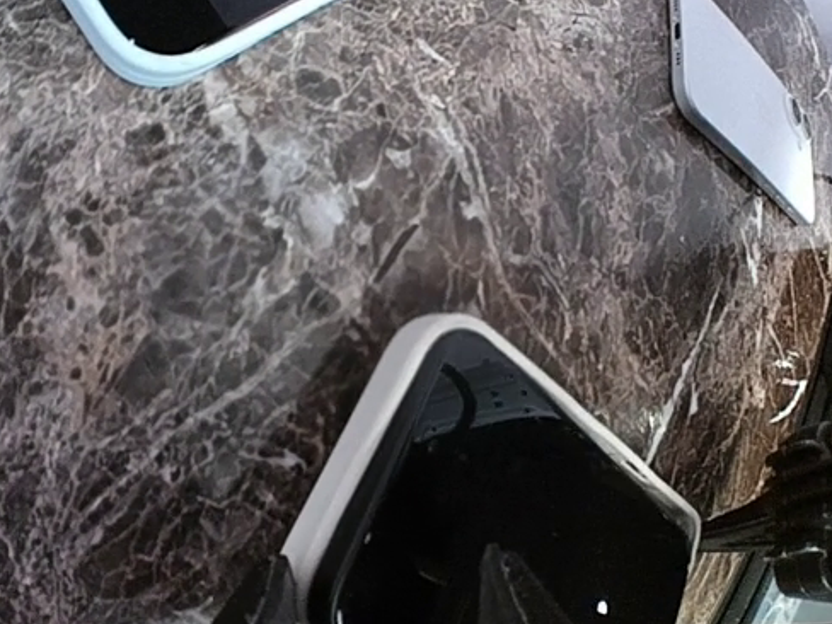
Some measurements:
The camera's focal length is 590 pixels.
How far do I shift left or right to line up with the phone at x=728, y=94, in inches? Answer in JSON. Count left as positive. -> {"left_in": -5.8}
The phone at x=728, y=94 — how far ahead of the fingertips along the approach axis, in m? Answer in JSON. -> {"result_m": 0.161}
